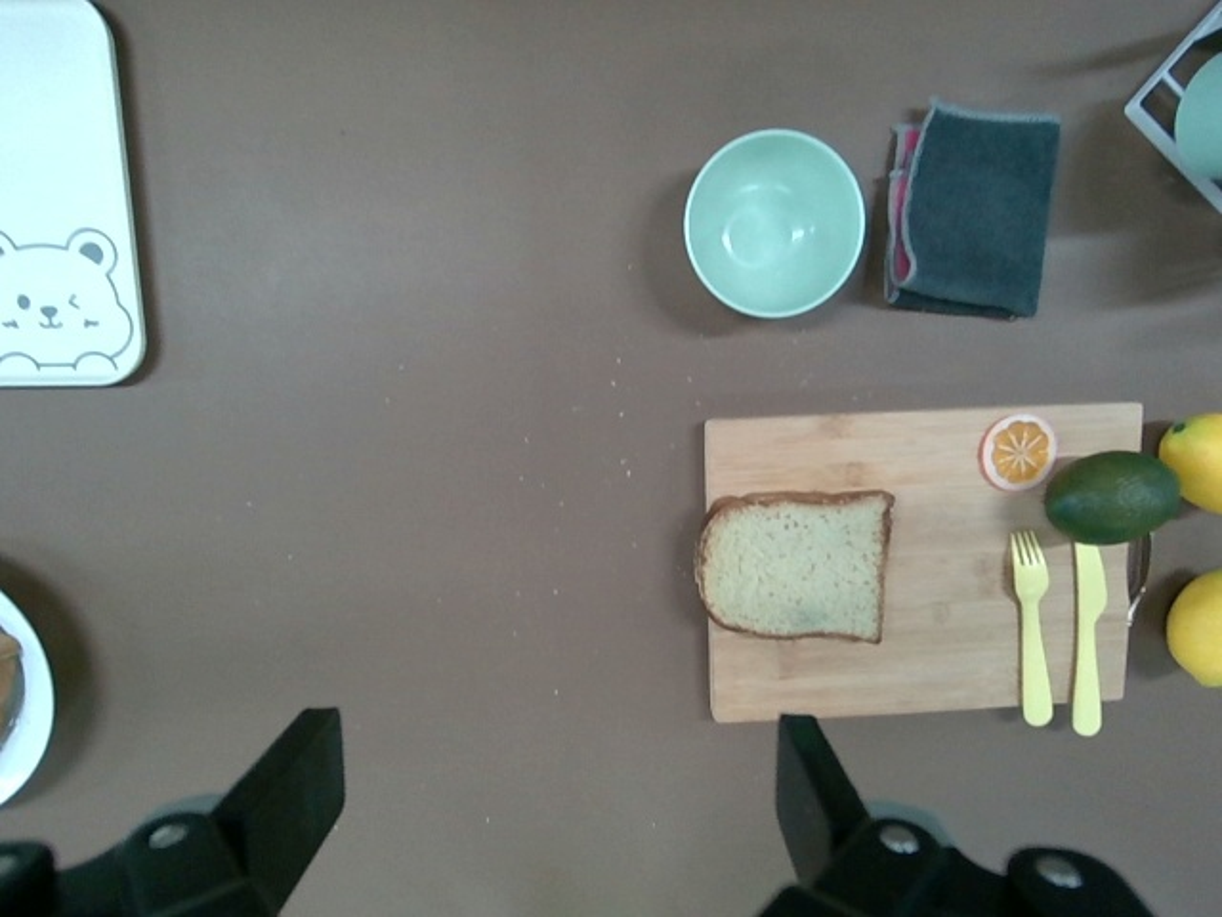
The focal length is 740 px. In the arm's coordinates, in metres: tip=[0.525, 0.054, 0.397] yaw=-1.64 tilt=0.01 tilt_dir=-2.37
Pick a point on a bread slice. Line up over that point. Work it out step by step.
Bread slice: at (791, 564)
Spot straight below the gripper: (593, 476)
Offset right in the picture ~ 0.145 m
Offset up in the picture ~ -0.063 m
Picture right, in the arm's axes = (cos(yaw), sin(yaw)) = (cos(-1.64), sin(-1.64)) = (-0.069, -0.998)
Picture up, in the arm's axes = (-sin(yaw), cos(yaw)) = (0.998, -0.069)
Move = offset right * picture right + offset up * picture up = 0.145 * (-0.069, -0.998) + (-0.063) * (0.998, -0.069) = (-0.073, -0.140) m
Target = tip + move = (0.525, 0.054) + (-0.073, -0.140) = (0.452, -0.086) m
Distance to move = sqrt((-0.073)**2 + (-0.140)**2) = 0.158 m
Lined up before the move (within 0.02 m)? 0.158 >= 0.02, so no
